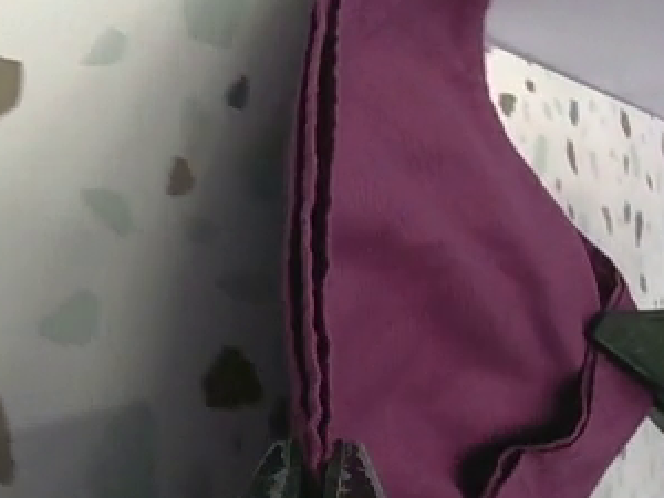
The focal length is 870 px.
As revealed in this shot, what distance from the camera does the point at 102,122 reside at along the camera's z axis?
0.20 m

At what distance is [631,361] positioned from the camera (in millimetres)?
330

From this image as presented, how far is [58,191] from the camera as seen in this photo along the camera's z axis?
0.19 meters

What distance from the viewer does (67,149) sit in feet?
0.63

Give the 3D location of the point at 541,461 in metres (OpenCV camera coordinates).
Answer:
(0.079, 0.080, 0.319)

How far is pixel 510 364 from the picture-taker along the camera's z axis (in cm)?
30.3

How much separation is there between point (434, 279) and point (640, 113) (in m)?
0.36

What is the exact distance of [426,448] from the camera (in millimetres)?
274

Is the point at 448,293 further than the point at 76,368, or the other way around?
the point at 448,293

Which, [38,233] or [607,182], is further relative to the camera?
[607,182]

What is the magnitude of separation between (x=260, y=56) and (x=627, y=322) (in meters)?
0.18

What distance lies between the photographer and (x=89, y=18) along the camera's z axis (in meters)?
0.20

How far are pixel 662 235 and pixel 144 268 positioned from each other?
48.6cm

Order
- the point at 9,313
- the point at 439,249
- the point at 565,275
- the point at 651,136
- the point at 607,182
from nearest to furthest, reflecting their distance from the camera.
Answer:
the point at 9,313, the point at 439,249, the point at 565,275, the point at 607,182, the point at 651,136

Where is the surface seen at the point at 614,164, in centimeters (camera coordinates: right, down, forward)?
(17.0, -5.0, 51.7)

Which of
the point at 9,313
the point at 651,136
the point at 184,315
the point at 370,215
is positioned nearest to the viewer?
the point at 9,313

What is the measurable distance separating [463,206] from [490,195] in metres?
0.01

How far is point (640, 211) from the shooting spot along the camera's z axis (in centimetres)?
55.8

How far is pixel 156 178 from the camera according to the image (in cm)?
21.1

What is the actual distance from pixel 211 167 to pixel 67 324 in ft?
0.20

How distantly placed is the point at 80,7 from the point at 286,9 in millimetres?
77

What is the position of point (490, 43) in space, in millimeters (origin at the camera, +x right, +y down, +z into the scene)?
(69, -89, 379)

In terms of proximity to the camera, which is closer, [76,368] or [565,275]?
[76,368]
